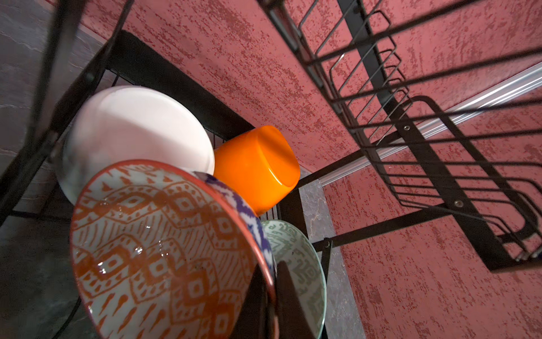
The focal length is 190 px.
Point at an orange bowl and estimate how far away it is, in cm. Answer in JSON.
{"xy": [258, 167], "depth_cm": 22.0}
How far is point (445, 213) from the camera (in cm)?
18.8
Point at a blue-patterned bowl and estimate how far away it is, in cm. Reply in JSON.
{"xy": [249, 211], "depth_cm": 7.9}
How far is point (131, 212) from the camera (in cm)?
11.9
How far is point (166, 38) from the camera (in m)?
0.267
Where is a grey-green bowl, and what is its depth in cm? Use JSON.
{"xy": [295, 264], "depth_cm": 20.9}
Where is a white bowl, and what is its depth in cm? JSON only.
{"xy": [132, 132], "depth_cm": 13.7}
